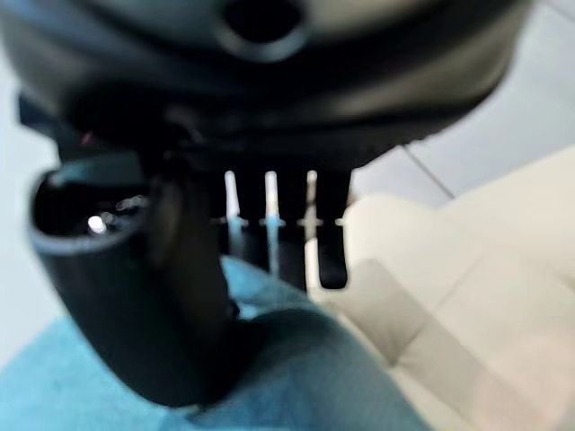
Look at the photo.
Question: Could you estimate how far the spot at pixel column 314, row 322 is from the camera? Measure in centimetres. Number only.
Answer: 9.3

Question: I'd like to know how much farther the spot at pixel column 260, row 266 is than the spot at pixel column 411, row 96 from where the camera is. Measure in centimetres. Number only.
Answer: 7.3

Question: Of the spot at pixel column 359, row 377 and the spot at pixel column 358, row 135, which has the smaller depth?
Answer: spot at pixel column 358, row 135

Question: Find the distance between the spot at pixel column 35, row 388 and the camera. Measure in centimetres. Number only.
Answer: 9.7

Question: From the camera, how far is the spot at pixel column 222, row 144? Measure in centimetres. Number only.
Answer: 6.1

